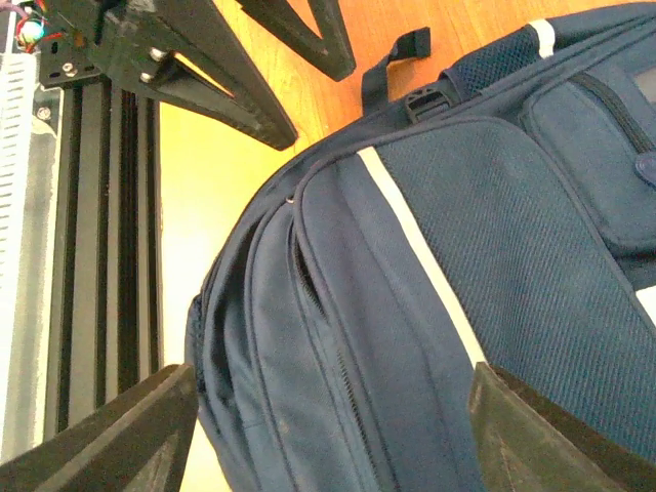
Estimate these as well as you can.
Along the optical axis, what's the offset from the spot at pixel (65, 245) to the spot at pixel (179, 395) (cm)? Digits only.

-25.1

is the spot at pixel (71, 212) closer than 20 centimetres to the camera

no

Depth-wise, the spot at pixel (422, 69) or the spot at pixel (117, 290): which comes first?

spot at pixel (117, 290)

